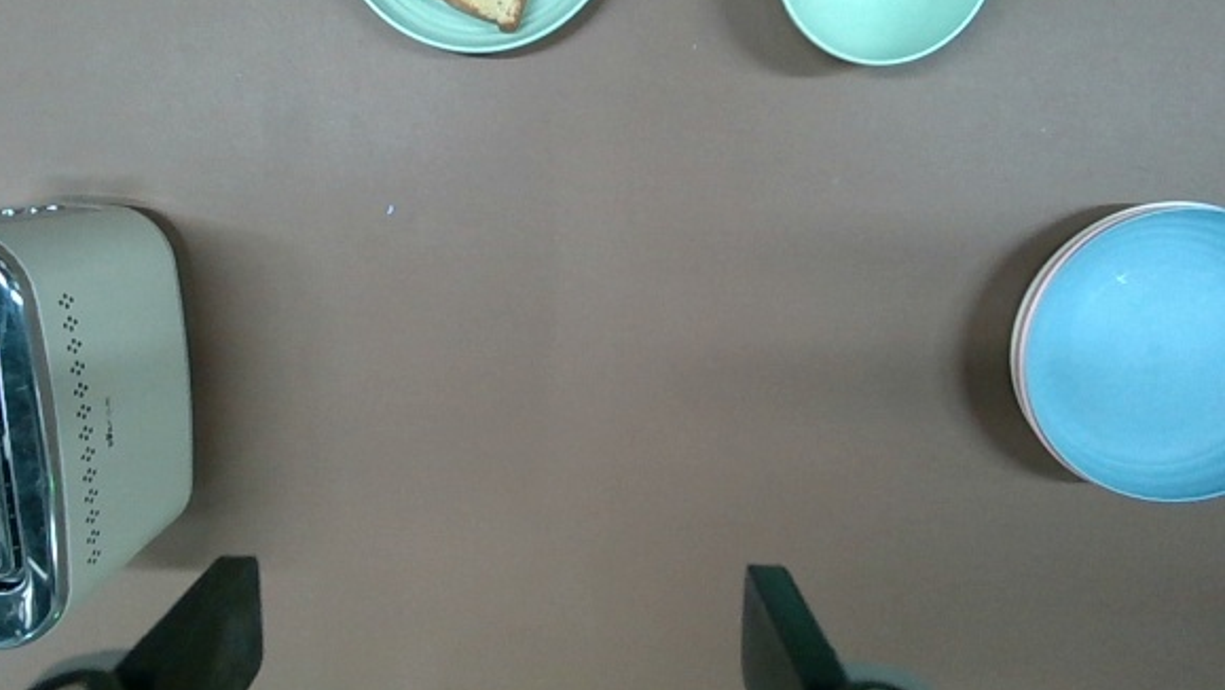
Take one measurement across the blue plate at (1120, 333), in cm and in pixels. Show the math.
True size ≈ 19.5 cm
Opposite edges: (1118, 214), (1118, 492)
Size in the image = 492 − 214 = 278 px
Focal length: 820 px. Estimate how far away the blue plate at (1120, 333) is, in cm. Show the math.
Depth = focal length × true size ÷ size in the image = 820 × 19.5 ÷ 278 = 57.5 cm
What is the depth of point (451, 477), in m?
0.623
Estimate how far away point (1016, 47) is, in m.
0.548
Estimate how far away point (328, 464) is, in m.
0.627
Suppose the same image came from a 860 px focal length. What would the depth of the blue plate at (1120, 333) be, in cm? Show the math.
Depth = focal length × true size ÷ size in the image = 860 × 19.5 ÷ 278 = 60.3 cm
